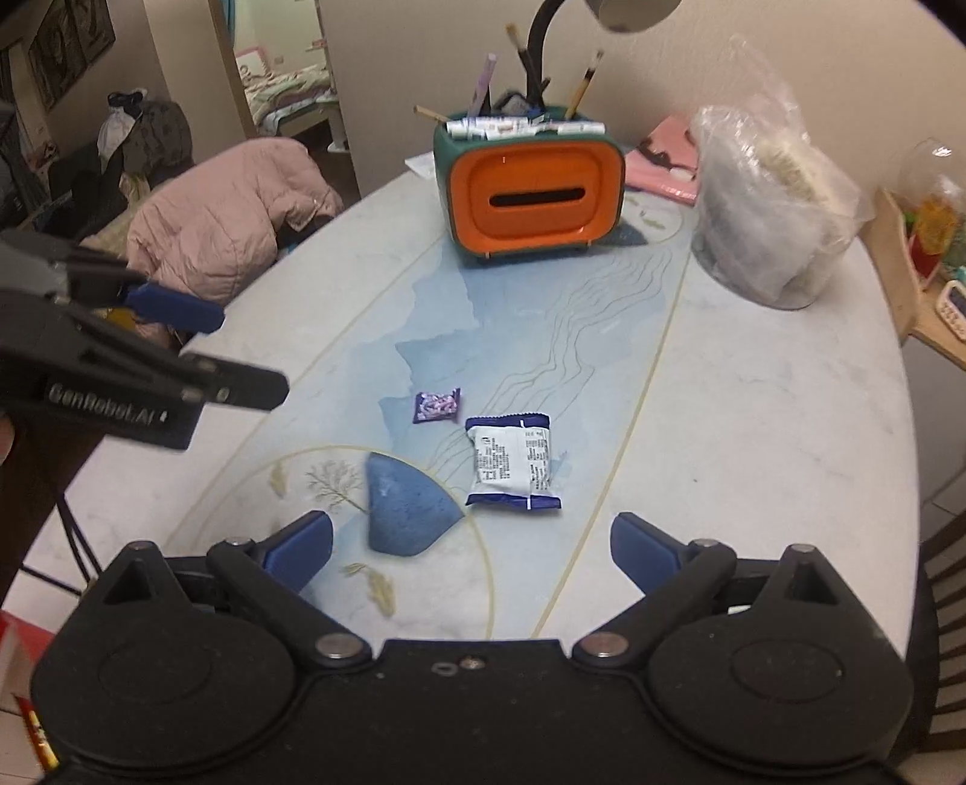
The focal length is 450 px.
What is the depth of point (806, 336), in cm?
39.6
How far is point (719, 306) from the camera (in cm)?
42.9
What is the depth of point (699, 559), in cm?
8.1
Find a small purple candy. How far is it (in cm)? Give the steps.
Position in the image: (430, 407)
Endpoints: (415, 406), (458, 404)
Apparent size = √((458 - 415)² + (406 - 404)²) = 43 px
Physical size ≈ 3.7 cm
Depth = focal length × physical size / apparent size = 450 × 3.7 / 43 = 38.7 cm
